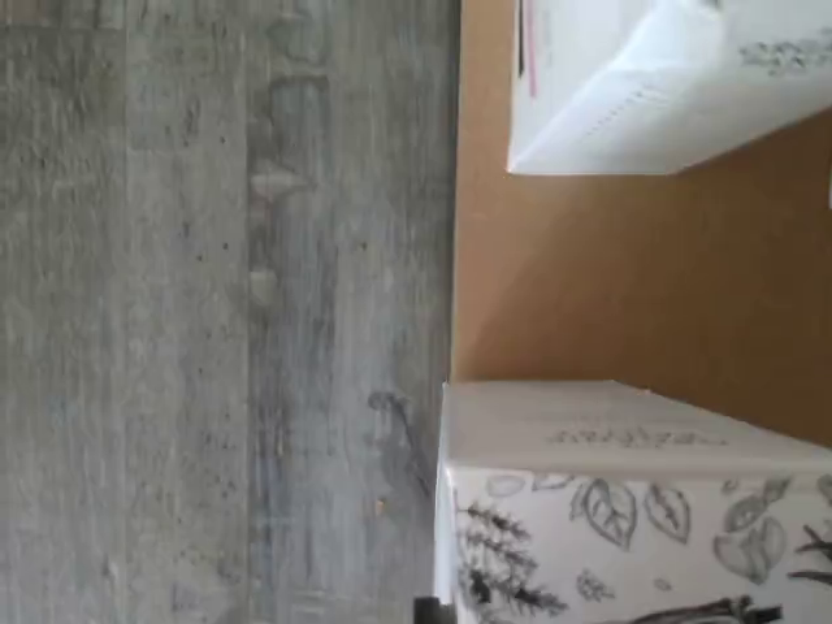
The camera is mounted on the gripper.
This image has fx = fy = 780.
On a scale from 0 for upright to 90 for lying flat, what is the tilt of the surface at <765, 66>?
1 degree
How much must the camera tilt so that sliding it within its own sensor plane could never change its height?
2 degrees
